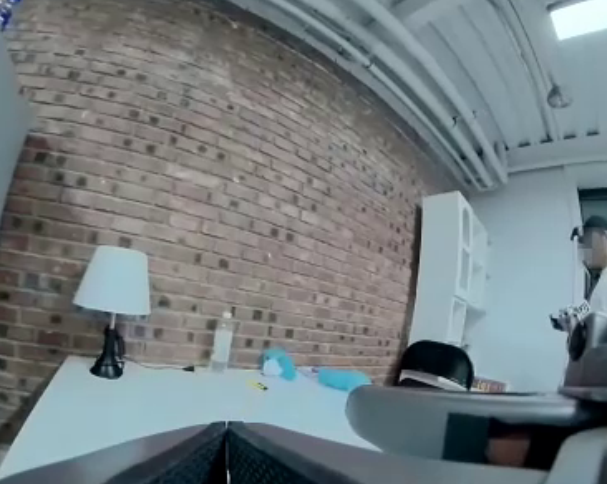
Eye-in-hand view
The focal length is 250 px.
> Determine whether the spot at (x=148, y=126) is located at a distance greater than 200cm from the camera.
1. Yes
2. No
2
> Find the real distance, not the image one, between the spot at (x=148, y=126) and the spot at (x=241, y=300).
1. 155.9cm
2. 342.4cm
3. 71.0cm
3
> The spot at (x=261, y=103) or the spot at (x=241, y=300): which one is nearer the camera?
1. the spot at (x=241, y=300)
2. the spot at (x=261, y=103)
1
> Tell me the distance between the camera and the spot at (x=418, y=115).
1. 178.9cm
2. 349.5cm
1
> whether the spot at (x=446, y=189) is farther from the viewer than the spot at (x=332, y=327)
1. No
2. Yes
2
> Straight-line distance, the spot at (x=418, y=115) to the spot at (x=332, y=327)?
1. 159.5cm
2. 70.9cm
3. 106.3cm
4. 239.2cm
1
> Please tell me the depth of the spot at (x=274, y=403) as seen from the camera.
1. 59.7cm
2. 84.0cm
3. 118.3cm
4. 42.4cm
1
